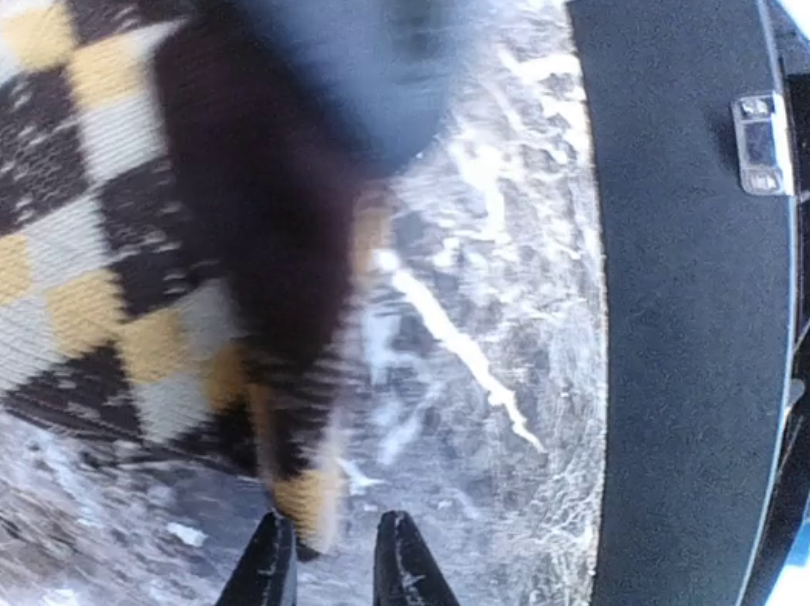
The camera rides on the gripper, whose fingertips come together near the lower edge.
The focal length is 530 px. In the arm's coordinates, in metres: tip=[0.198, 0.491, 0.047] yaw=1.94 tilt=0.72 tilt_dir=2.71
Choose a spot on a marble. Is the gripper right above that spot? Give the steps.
Marble: at (13, 560)
Where the gripper would land: (266, 525)
Offset right in the image ~ -0.060 m
Offset up in the image ~ -0.003 m
Image right, in the arm's axes = (cos(yaw), sin(yaw)) = (cos(1.94), sin(1.94)) = (-0.361, 0.933)
Image up, in the arm's axes = (-sin(yaw), cos(yaw)) = (-0.933, -0.361)
Move = offset right * image right + offset up * image up = -0.060 * (-0.361, 0.933) + (-0.003) * (-0.933, -0.361) = (0.024, -0.055) m
New position = tip + move = (0.198, 0.491) + (0.024, -0.055) = (0.222, 0.436) m
Distance to move = sqrt(0.024**2 + (-0.055)**2) = 0.060 m
Lined up (within 0.02 m)? 0.060 >= 0.02, so no
